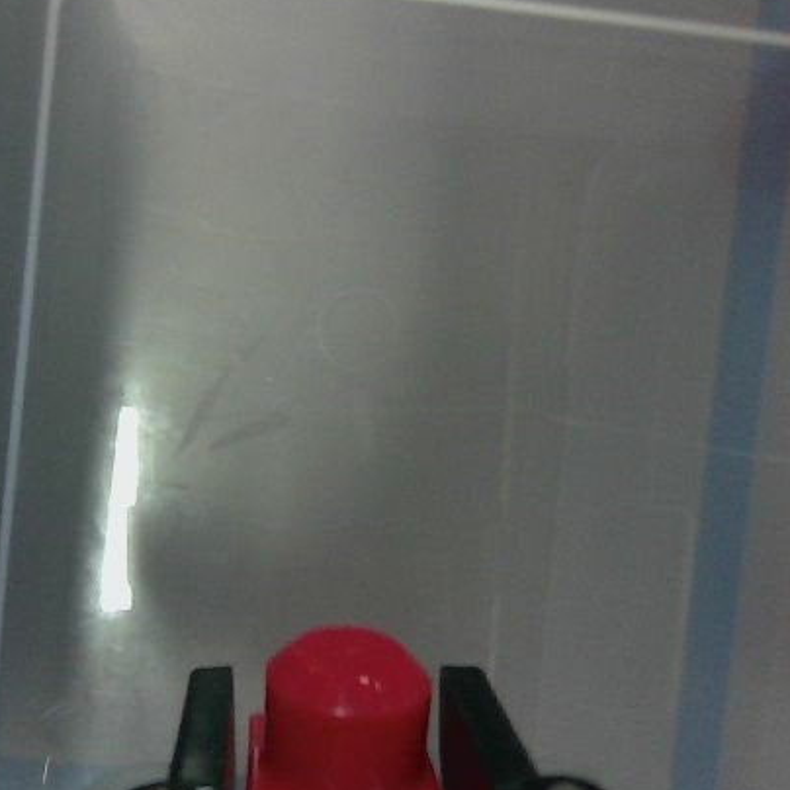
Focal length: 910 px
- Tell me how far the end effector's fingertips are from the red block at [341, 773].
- 3.5 cm.
